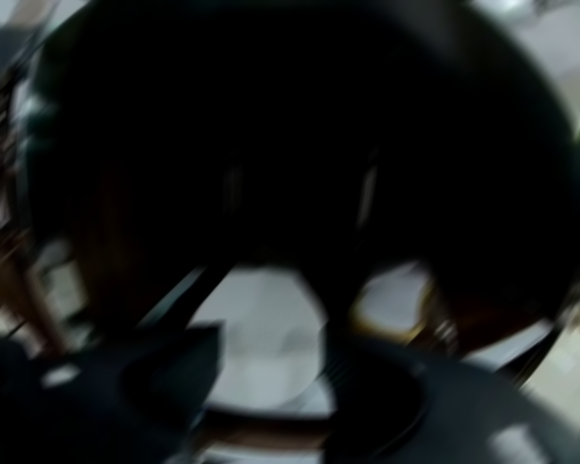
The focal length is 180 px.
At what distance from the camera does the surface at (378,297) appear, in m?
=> 0.20 meters
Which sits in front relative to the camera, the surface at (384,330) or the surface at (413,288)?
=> the surface at (384,330)
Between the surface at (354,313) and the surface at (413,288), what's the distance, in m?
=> 0.09 meters
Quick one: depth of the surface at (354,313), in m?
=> 0.19 meters
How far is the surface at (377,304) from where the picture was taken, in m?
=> 0.19 meters
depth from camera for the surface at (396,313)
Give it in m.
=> 0.17 meters
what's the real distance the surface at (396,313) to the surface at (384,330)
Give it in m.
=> 0.03 meters
